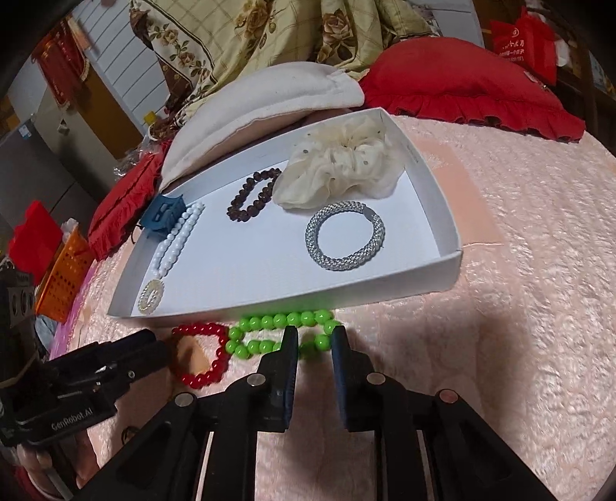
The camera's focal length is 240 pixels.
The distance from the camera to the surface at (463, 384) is 9 cm.
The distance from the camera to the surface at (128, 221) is 35 cm.
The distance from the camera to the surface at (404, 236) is 15 cm.
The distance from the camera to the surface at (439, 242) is 13 cm.
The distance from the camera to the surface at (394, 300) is 13 cm.
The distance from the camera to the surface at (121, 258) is 33 cm.
